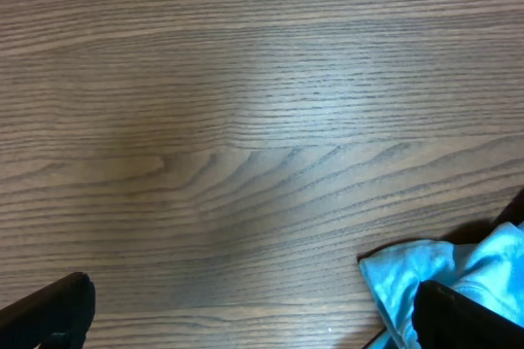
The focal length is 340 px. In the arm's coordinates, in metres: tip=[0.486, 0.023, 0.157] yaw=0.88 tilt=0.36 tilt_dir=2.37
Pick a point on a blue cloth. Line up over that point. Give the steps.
Blue cloth: pixel (517, 272)
Going straight down, the gripper lands at: (249, 198)
Gap right in the image ≈ 0.184 m
Gap up in the image ≈ -0.044 m
Image right, in the arm's axes = (cos(yaw), sin(yaw)) = (cos(0.88), sin(0.88)) = (0.637, 0.771)
Image up, in the arm's axes = (-sin(yaw), cos(yaw)) = (-0.771, 0.637)
Move = gap right × image right + gap up × image up = 0.184 × (0.637, 0.771) + (-0.044) × (-0.771, 0.637) = (0.151, 0.114) m
Target = tip + move = (0.486, 0.023) + (0.151, 0.114) = (0.637, 0.137) m
Distance to move = √(0.151² + 0.114²) = 0.189 m
Lined up already (within 0.02 m)? 0.189 ≥ 0.02, so no
